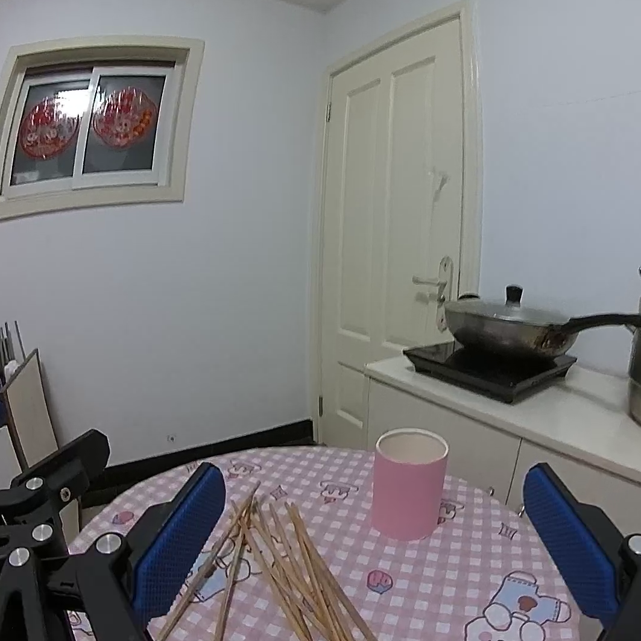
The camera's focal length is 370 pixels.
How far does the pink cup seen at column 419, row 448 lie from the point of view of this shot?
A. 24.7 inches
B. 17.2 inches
B.
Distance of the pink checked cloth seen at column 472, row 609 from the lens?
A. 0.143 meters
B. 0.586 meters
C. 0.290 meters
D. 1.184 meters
C.
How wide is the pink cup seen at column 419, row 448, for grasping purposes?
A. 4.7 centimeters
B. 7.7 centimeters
B.
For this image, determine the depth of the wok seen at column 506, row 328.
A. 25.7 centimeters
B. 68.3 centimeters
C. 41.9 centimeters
B.
